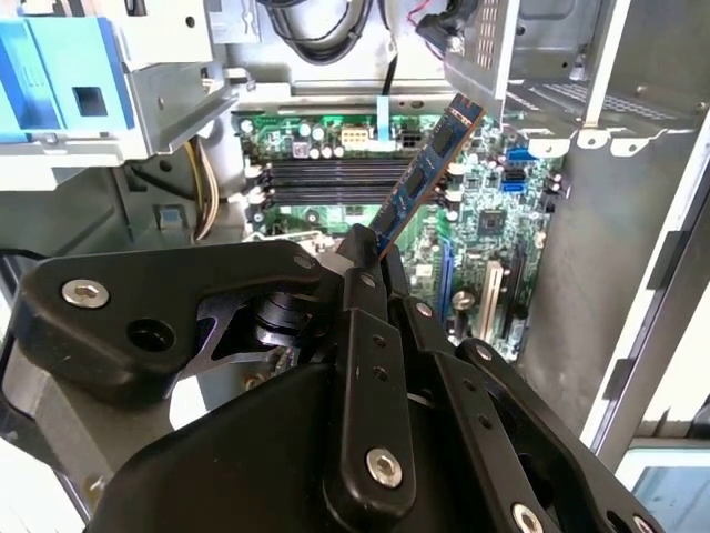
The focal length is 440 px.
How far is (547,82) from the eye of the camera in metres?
0.302

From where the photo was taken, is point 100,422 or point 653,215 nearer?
point 100,422

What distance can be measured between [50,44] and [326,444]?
172 millimetres

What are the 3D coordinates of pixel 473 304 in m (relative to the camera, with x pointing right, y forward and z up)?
(0.109, 0.402, -0.036)

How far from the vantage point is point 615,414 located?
0.252m

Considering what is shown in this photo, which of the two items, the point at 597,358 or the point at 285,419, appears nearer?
the point at 285,419

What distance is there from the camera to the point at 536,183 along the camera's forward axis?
0.342 meters

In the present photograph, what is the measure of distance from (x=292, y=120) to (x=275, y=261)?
0.238m

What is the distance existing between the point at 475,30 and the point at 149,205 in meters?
0.281

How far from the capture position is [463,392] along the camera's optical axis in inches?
3.43

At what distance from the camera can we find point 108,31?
0.156m

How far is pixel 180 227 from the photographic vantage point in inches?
14.63

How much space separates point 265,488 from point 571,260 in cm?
32.5

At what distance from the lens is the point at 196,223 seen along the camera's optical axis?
35.0 cm

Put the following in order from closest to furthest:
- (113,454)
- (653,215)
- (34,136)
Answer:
(113,454)
(34,136)
(653,215)

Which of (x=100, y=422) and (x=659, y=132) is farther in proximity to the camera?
(x=659, y=132)

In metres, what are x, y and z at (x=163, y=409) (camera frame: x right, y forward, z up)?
(-0.031, 0.071, -0.023)

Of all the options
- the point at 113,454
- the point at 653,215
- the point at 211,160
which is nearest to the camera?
the point at 113,454

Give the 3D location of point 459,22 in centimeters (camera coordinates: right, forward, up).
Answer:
(5.7, 23.4, 13.1)

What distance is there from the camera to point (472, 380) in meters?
0.093

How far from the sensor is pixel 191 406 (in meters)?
0.256

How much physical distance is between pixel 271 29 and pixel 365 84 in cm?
7.5
